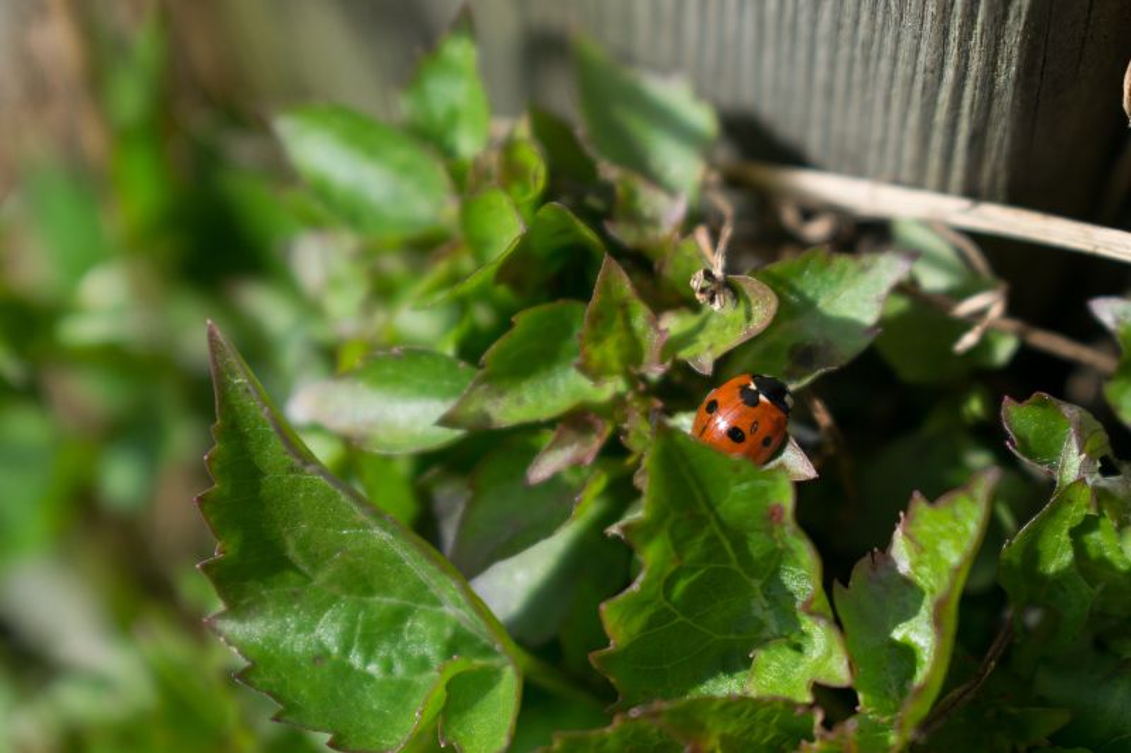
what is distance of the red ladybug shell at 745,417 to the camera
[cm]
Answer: ~12.0 centimetres.
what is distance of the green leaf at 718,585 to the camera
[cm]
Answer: ~11.7 centimetres.
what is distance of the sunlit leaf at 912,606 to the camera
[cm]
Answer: ~11.4 centimetres.
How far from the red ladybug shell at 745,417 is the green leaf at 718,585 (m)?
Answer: ~0.012 metres.
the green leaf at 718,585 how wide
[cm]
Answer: ~1.7 centimetres.
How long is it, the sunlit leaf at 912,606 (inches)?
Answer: ~0.7 inches.
